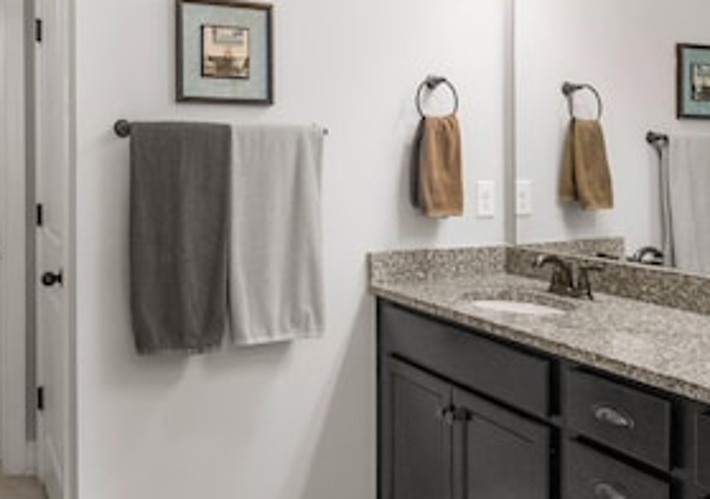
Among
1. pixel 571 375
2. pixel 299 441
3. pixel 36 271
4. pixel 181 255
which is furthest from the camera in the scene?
pixel 36 271

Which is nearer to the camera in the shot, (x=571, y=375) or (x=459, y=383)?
(x=571, y=375)

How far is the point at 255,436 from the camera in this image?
7.51 ft

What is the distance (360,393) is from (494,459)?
0.62 meters

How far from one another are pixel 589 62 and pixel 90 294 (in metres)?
1.69

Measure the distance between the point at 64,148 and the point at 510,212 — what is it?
1.52 metres

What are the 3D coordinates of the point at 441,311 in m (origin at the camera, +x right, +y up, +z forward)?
(0.23, -0.16, 2.07)

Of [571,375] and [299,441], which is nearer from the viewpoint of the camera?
[571,375]

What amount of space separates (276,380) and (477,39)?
4.36 ft

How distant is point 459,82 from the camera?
8.13 feet

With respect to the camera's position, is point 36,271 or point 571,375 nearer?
point 571,375

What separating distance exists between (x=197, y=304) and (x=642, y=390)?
1132mm

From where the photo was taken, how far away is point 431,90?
2.43 meters

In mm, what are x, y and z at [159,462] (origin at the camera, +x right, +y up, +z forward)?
(-571, -596, 2144)

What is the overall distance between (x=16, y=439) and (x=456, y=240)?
6.72 ft

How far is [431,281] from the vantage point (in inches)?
98.0

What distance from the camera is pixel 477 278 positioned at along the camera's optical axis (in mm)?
2564

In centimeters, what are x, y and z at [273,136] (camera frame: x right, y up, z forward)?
(-25, 34, 211)

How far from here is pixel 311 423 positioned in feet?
7.83

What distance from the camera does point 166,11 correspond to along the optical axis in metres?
1.97

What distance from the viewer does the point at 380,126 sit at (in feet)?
7.74

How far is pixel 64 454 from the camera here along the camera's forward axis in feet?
7.39

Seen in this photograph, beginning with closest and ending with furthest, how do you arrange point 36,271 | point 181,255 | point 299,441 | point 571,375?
point 571,375
point 181,255
point 299,441
point 36,271
